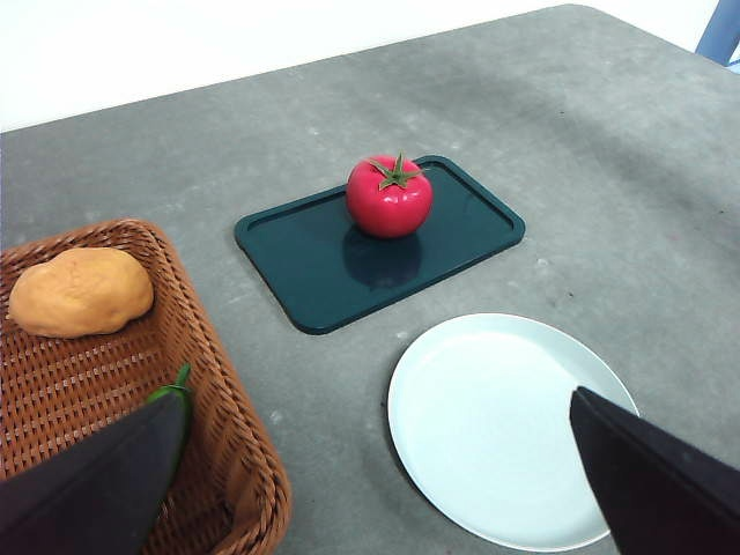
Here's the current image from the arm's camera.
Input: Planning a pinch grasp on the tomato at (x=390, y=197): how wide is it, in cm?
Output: The tomato at (x=390, y=197): about 8.3 cm.
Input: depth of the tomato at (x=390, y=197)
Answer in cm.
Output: Roughly 48.1 cm.
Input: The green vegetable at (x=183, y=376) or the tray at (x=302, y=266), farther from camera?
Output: It's the tray.
